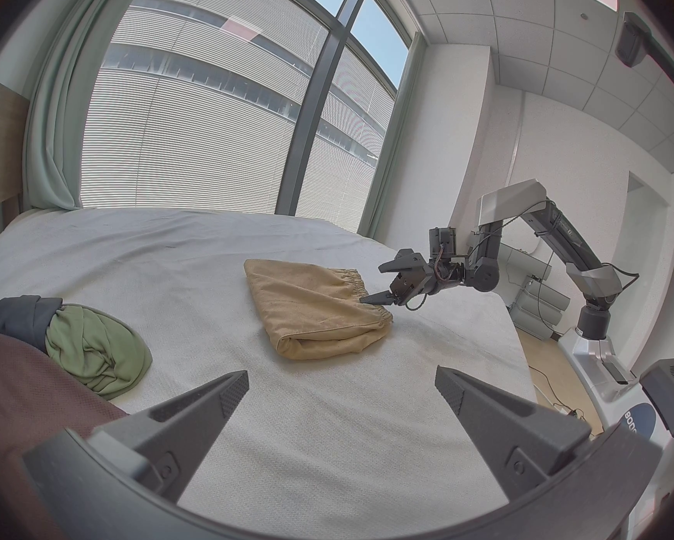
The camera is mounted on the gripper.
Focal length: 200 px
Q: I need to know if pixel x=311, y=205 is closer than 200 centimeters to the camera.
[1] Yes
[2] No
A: 1
